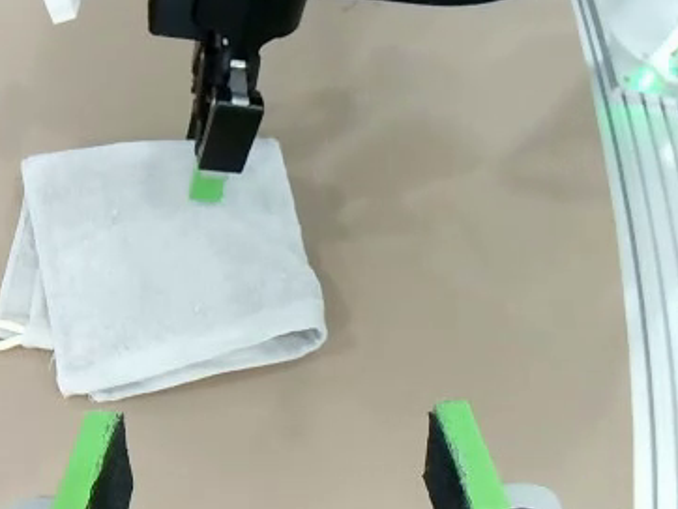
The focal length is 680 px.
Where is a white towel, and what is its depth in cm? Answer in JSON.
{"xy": [152, 287], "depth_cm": 46.9}
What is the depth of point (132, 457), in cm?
41.7
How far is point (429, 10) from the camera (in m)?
0.609
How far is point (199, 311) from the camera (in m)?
0.463
